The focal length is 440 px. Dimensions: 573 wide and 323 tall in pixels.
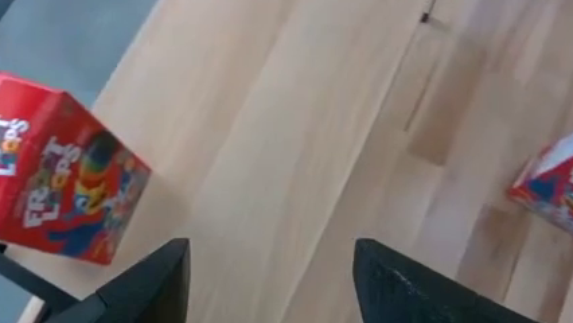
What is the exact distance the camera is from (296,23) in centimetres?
33.5

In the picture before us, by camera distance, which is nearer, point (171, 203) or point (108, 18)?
point (171, 203)

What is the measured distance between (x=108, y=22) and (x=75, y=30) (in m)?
0.129

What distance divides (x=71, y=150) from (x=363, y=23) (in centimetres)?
22.6

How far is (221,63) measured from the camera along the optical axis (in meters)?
0.326

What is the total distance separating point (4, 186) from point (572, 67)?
20.30 inches

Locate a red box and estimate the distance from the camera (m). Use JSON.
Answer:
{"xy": [42, 174], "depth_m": 0.189}

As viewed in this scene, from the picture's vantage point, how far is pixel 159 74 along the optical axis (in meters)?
0.325

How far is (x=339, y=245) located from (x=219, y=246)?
174 millimetres

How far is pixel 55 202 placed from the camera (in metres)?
0.204

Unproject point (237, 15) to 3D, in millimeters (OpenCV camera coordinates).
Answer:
(-39, -112, 340)

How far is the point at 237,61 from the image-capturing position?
32.6 cm

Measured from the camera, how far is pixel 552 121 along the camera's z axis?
457mm

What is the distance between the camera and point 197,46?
0.332m

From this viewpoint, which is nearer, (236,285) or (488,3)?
(236,285)

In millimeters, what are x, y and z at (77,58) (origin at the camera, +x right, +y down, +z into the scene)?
(-769, -379, 1541)

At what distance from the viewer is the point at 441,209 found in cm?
43.2

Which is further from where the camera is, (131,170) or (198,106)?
(198,106)
